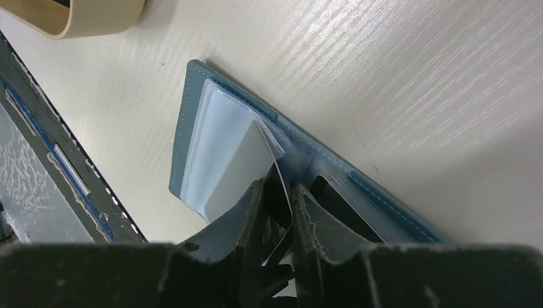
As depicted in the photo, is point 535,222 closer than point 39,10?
Yes

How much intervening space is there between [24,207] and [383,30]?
672 millimetres

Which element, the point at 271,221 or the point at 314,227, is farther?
the point at 271,221

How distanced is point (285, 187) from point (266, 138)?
25 millimetres

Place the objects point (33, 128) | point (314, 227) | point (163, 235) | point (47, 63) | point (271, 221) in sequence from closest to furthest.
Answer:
point (314, 227)
point (271, 221)
point (163, 235)
point (47, 63)
point (33, 128)

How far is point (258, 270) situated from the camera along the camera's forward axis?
11.3cm

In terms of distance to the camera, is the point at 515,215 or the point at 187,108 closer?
the point at 515,215

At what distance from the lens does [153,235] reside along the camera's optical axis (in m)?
0.290

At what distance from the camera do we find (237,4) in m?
0.145

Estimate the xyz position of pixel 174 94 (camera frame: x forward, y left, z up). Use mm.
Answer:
(197, 60, 36)

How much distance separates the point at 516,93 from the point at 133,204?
0.289 meters

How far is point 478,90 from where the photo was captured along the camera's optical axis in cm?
9.9

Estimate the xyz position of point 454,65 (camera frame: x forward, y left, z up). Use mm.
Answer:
(101, -59, 29)

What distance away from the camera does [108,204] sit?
32.9cm

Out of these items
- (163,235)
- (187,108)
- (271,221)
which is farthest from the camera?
(163,235)

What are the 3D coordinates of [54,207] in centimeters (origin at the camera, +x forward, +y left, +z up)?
(44.7, 30.0, -7.3)

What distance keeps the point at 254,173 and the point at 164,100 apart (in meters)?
0.085

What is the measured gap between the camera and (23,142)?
42.5 cm

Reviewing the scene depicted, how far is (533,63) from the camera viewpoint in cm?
8.9

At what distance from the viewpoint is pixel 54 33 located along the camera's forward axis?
0.568ft

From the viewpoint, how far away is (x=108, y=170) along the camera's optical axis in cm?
29.9

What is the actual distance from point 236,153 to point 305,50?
68 mm
